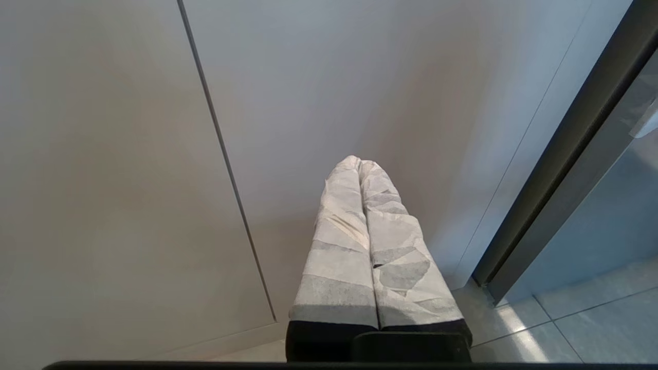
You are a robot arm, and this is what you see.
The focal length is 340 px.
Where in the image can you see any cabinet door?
(360, 77)
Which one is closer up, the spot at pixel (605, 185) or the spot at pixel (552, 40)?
The spot at pixel (552, 40)
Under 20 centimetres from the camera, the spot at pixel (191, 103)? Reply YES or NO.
NO
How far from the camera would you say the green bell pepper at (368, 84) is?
Not in view
